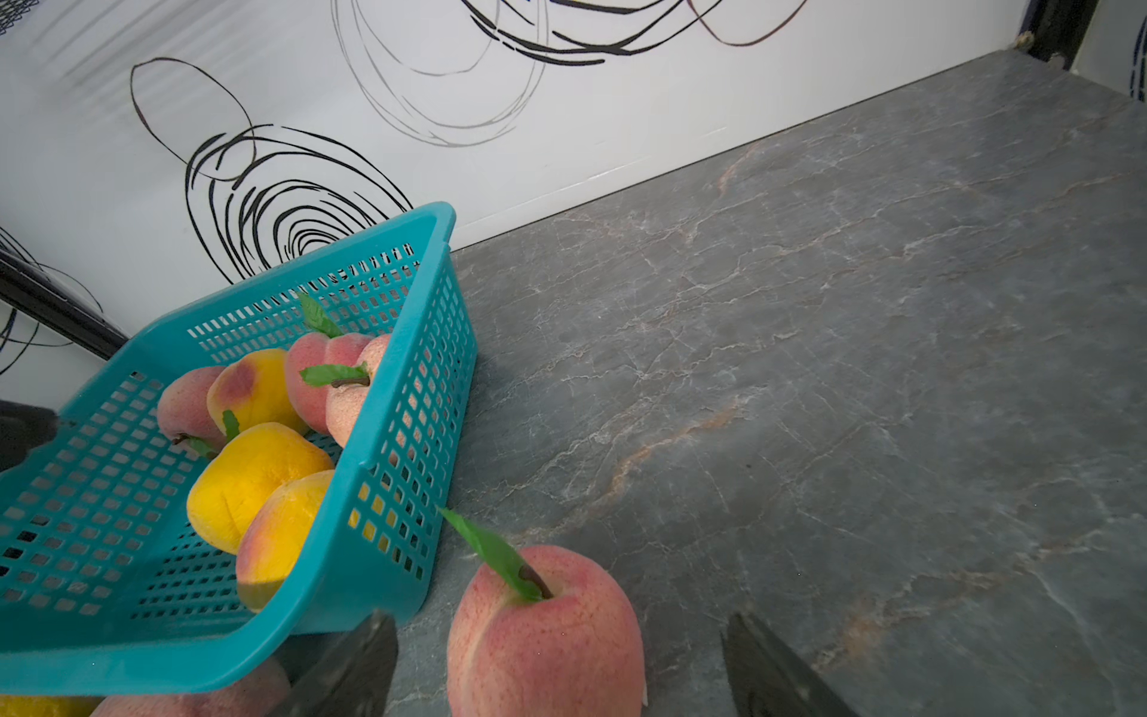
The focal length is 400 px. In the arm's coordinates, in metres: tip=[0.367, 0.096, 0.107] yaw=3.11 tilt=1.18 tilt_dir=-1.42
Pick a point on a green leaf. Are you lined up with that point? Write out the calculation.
Green leaf: pixel (505, 561)
Going straight down, the gripper lands at: (636, 625)
Error right in the picture ≈ -0.040 m
Error up in the picture ≈ 0.017 m
Picture right, in the arm's axes = (cos(yaw), sin(yaw)) = (cos(3.11), sin(3.11)) = (-1.000, 0.032)
Picture up, in the arm's axes = (-sin(yaw), cos(yaw)) = (-0.032, -1.000)
Move = error right · picture right + error up · picture up = -0.040 · (-1.000, 0.032) + 0.017 · (-0.032, -1.000) = (0.039, -0.018) m
Goal = tip + move = (0.367, 0.096) + (0.039, -0.018) = (0.406, 0.078) m
Distance to move = √(0.039² + (-0.018)²) = 0.043 m
Lined up (within 0.02 m)? 0.043 ≥ 0.02, so no
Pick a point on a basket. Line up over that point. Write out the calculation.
Basket: pixel (383, 545)
Going straight down, the gripper lands at: (636, 625)
Error right in the picture ≈ -0.109 m
Error up in the picture ≈ 0.032 m
Picture right, in the arm's axes = (cos(yaw), sin(yaw)) = (cos(3.11), sin(3.11)) = (-1.000, 0.032)
Picture up, in the arm's axes = (-sin(yaw), cos(yaw)) = (-0.032, -1.000)
Move = error right · picture right + error up · picture up = -0.109 · (-1.000, 0.032) + 0.032 · (-0.032, -1.000) = (0.108, -0.035) m
Goal = tip + move = (0.367, 0.096) + (0.108, -0.035) = (0.475, 0.061) m
Distance to move = √(0.108² + (-0.035)²) = 0.114 m
Already lined up (within 0.02 m)? 0.114 ≥ 0.02, so no
